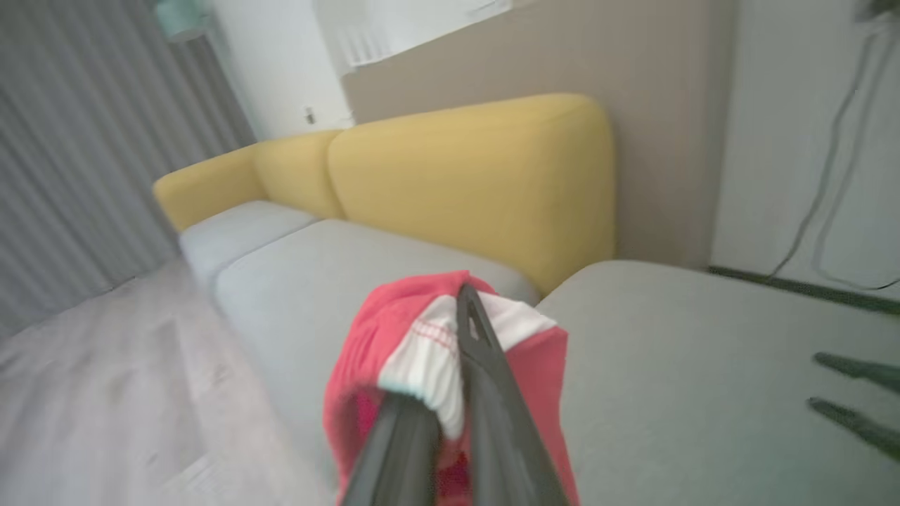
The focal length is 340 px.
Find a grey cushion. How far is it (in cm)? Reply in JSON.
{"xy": [220, 237], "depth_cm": 168.4}
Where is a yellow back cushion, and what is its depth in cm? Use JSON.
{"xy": [482, 180], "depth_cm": 84.8}
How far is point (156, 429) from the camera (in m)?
1.14
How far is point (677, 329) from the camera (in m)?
0.51
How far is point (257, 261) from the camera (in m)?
1.24
